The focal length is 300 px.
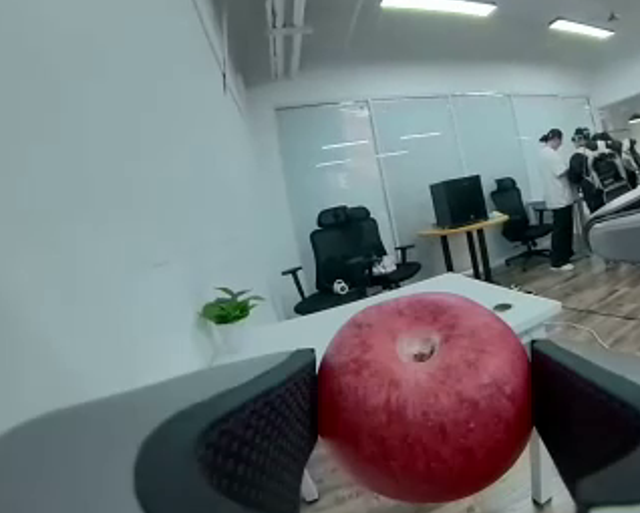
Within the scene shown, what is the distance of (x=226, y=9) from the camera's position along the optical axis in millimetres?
1881

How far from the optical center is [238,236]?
5.896ft

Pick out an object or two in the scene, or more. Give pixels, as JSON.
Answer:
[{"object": "apple", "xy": [425, 397]}]

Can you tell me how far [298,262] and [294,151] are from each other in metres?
1.193

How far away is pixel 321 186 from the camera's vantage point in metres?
3.300

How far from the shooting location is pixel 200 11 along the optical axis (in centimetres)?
119.4

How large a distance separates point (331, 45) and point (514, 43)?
281.2cm

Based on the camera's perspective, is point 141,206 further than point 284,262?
No

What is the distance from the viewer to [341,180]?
3.307m

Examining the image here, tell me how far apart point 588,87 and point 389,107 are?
4005 millimetres

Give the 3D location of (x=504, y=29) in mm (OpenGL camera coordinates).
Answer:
(2414, 3234, -2972)

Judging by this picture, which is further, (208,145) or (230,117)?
(230,117)

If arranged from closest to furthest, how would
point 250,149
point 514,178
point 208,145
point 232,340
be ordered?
point 232,340 → point 208,145 → point 250,149 → point 514,178

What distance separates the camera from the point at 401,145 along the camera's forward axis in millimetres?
3305

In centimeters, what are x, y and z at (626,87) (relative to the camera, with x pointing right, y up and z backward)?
(477.9, 267.3, -271.2)

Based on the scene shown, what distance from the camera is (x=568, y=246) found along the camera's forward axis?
104.62 inches

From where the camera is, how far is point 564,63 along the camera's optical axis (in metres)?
3.263

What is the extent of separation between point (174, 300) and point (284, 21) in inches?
93.42
